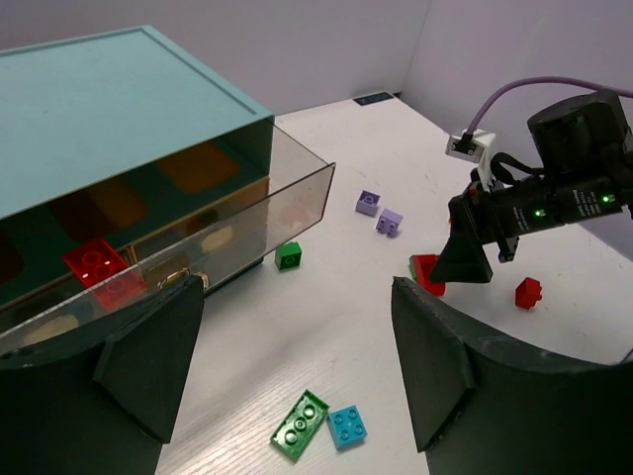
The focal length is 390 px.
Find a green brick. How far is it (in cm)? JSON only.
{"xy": [295, 432], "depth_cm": 39.3}
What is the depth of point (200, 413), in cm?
40.4
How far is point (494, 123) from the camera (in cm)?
82.5
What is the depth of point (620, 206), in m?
0.35
